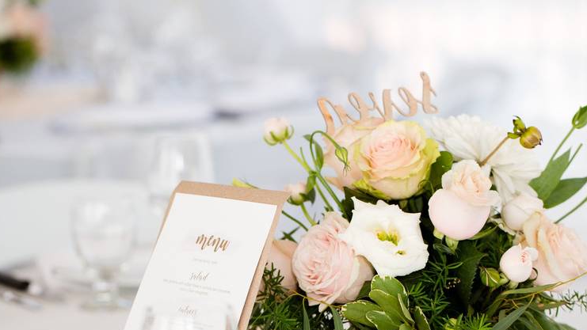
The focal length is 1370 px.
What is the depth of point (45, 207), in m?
2.345
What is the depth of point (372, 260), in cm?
117.5
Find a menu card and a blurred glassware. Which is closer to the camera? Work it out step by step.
Menu card: at (196, 270), depth ≈ 124.8 cm
Blurred glassware: at (104, 245), depth ≈ 170.4 cm
Comparison: 124.8 < 170.4
Closer: menu card
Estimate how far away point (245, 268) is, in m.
1.218
